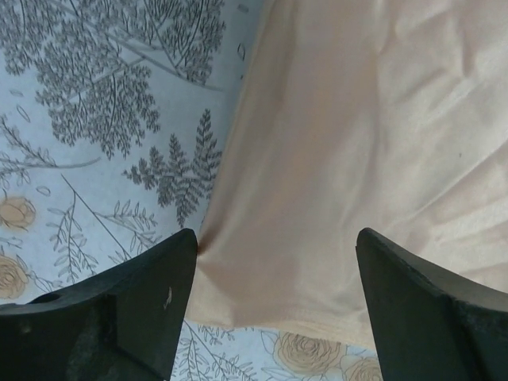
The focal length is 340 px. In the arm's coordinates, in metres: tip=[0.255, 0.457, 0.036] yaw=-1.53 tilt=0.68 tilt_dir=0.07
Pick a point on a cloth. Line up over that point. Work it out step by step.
Cloth: at (421, 131)
Where the gripper would land: (277, 222)
Error right in the picture ≈ 0.069 m
Error up in the picture ≈ 0.044 m
Picture right, in the arm's axes = (cos(yaw), sin(yaw)) = (cos(-1.53), sin(-1.53)) = (0.041, -0.999)
Picture up, in the arm's axes = (-sin(yaw), cos(yaw)) = (0.999, 0.041)
Move = error right × picture right + error up × picture up = 0.069 × (0.041, -0.999) + 0.044 × (0.999, 0.041) = (0.047, -0.067) m
New position = tip + move = (0.255, 0.457) + (0.047, -0.067) = (0.302, 0.390) m
Distance to move = √(0.047² + (-0.067)²) = 0.082 m
Lined up to begin with (within 0.02 m)? 0.082 ≥ 0.02, so no
